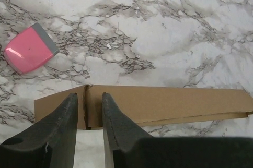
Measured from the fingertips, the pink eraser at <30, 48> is 12.9 centimeters away.
